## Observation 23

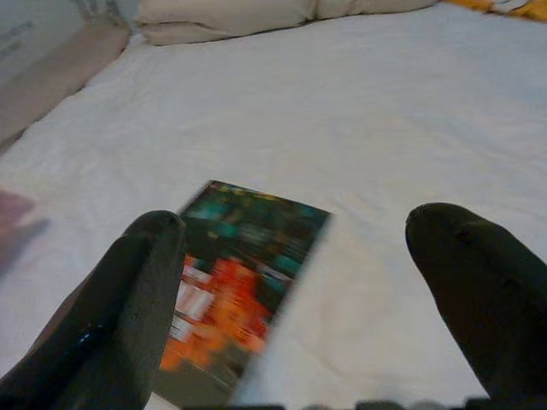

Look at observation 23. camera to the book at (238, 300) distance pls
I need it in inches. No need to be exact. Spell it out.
Eleven inches
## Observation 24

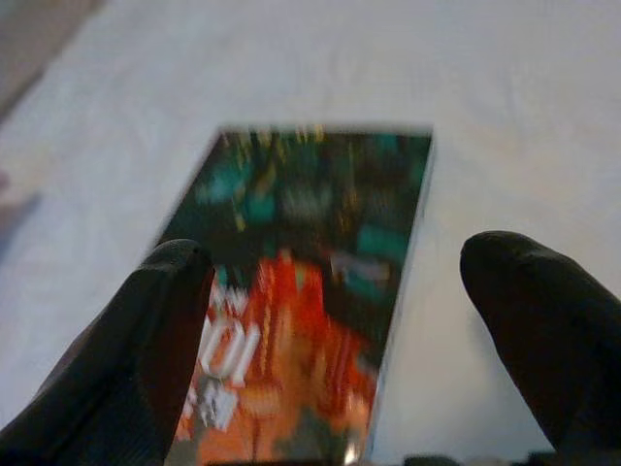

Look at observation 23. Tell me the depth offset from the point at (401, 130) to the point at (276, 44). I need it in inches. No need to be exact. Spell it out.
Thirteen inches
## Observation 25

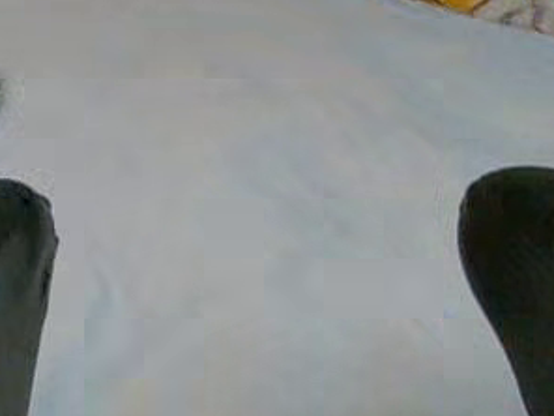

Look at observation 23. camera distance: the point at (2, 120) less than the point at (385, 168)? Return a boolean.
False
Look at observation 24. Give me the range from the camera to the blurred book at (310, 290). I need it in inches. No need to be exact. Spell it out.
Seven inches
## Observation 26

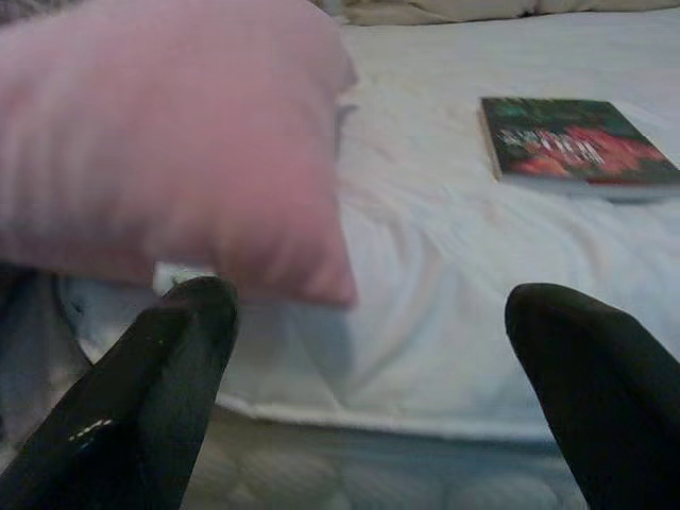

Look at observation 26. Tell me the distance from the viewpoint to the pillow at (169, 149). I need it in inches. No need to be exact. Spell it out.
Eight inches
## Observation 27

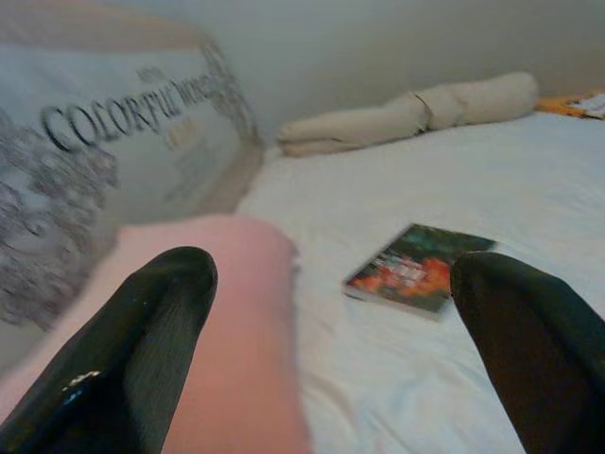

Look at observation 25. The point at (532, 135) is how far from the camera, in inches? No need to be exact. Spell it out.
Twenty-three inches
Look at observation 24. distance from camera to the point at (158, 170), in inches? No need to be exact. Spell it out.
Eleven inches
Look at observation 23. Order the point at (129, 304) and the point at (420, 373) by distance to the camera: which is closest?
The point at (129, 304)
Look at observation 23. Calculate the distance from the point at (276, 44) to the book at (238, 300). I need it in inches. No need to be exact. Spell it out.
Twenty-seven inches
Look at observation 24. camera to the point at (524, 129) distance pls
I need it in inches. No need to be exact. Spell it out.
Eight inches
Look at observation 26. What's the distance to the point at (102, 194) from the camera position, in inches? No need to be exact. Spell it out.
Eight inches
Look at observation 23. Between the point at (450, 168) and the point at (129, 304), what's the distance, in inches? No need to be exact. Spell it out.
Sixteen inches
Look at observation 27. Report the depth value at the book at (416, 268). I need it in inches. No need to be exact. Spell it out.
Twenty-two inches
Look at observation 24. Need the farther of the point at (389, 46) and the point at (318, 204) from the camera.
The point at (389, 46)
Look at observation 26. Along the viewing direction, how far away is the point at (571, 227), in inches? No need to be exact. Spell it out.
Thirteen inches
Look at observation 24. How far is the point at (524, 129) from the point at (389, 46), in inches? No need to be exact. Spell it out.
Five inches
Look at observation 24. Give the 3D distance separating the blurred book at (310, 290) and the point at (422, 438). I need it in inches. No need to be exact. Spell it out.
Three inches
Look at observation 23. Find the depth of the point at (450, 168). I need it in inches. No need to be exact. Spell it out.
Fifteen inches
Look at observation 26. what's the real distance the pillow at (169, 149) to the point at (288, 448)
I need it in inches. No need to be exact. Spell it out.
Eight inches
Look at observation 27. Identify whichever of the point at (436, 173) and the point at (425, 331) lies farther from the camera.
The point at (436, 173)
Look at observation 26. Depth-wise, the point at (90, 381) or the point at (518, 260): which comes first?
The point at (90, 381)
